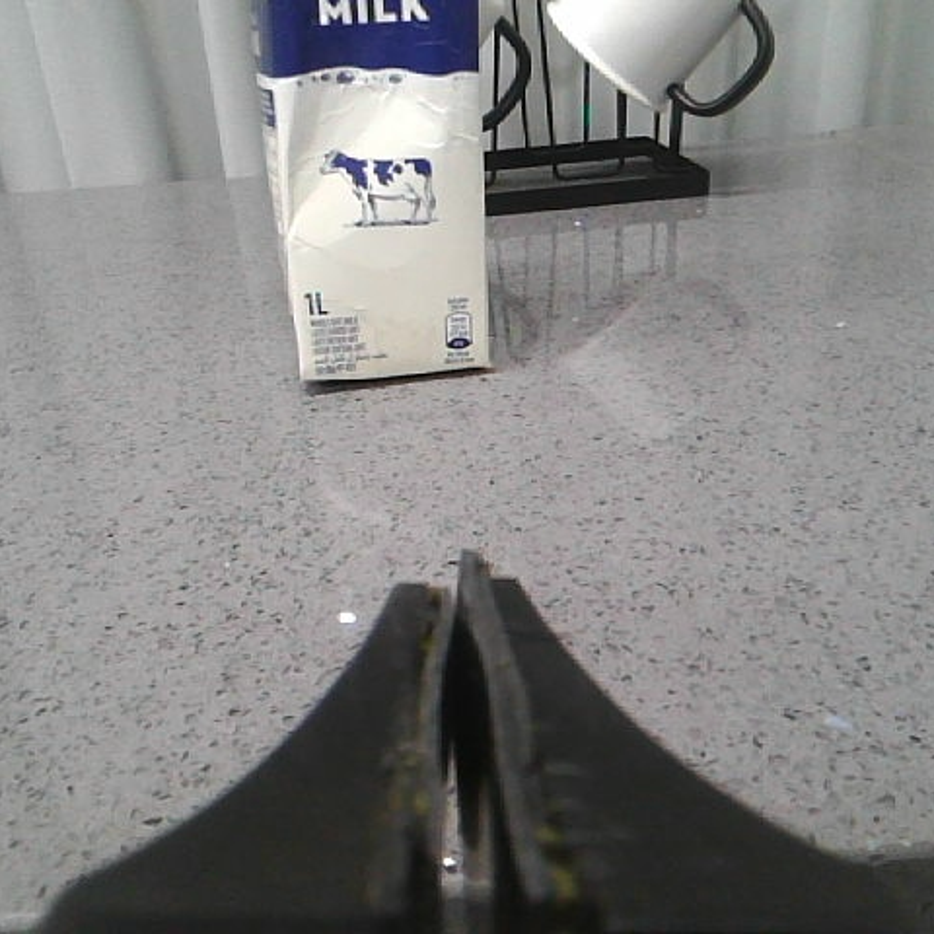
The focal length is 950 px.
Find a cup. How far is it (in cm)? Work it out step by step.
Location: (645, 43)
Edges: (584, 57), (771, 57)
Size in pixels = 771 - 584 = 187 px
True size ≈ 10.2 cm
Distance from the camera = focal length * true size / size in pixels = 950 * 10.2 / 187 = 51.8 cm
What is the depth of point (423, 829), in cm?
6.9
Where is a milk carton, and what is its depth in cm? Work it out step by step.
Location: (372, 107)
Edges: (272, 191), (480, 183)
Size in pixels = sqrt((480 - 272)^2 + (191 - 183)^2) = 208 px
True size ≈ 7.2 cm
Distance from the camera = focal length * true size / size in pixels = 950 * 7.2 / 208 = 32.9 cm
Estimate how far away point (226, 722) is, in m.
0.210
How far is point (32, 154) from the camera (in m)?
0.734
